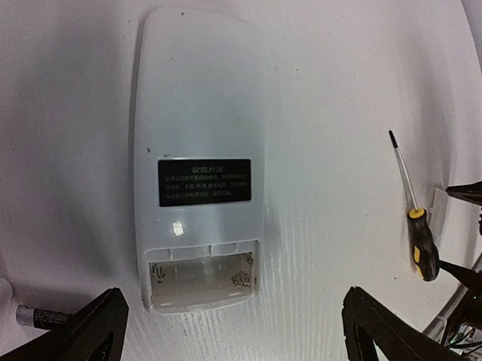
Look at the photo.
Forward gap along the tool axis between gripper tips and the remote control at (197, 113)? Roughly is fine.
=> 4 cm
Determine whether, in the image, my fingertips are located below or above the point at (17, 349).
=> above
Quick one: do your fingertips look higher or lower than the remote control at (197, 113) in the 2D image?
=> lower
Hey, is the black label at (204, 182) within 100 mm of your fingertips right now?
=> yes
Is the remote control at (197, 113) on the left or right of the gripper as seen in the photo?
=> left
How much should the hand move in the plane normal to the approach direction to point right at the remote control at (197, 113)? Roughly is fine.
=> left: 1 cm; up: 7 cm
